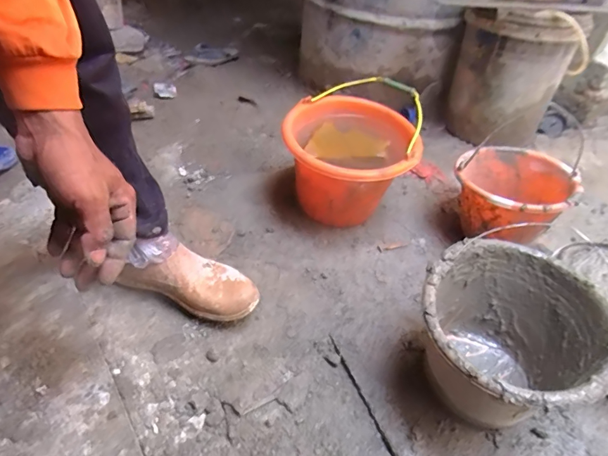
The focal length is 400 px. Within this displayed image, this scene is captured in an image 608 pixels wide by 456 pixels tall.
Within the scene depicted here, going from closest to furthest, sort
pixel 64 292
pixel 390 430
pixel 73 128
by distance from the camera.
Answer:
pixel 73 128 → pixel 390 430 → pixel 64 292

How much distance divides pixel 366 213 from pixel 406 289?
19.0cm

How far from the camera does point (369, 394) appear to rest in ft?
1.96

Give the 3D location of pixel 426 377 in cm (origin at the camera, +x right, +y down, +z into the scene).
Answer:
(19.4, 23.6, 63.3)

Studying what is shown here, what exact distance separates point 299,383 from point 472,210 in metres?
0.52

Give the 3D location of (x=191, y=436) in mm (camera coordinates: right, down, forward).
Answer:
(-153, 282, 543)

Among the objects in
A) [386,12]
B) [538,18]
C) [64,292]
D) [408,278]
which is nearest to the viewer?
[64,292]

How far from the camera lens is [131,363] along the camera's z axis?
591 mm

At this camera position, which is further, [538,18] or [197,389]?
[538,18]

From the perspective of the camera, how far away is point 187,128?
1.15m

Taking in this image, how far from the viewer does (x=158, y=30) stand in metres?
2.33

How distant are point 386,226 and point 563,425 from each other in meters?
0.49

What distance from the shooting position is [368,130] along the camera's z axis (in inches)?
34.57

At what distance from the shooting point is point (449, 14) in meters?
1.06

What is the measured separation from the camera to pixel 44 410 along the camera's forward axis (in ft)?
1.71

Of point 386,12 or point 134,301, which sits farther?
point 386,12

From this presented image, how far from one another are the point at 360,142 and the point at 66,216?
59.4 centimetres

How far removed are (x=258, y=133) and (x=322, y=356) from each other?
718 millimetres

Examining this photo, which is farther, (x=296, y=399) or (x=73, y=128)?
(x=296, y=399)

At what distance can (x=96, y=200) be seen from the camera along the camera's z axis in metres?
0.33

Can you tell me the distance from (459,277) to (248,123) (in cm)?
81.8

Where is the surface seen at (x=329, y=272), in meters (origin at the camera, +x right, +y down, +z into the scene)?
(0.049, 0.088, 0.791)

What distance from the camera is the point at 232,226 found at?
0.85 meters
